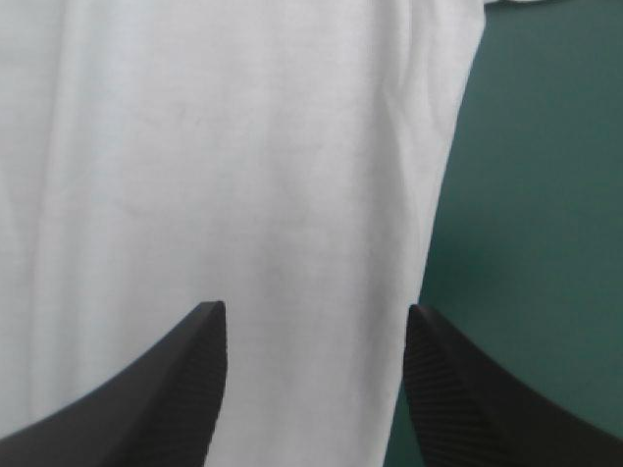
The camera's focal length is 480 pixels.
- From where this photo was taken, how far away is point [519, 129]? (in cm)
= 14.9
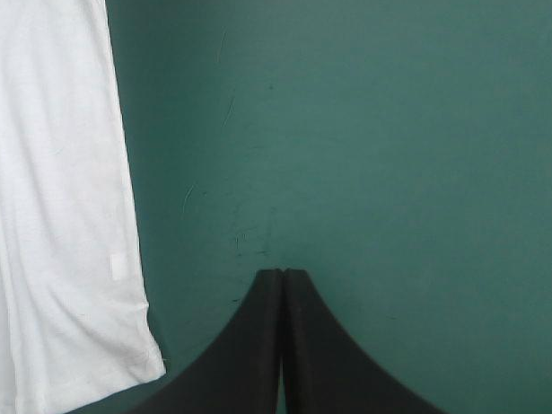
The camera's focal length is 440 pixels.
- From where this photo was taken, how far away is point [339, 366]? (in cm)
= 7.6
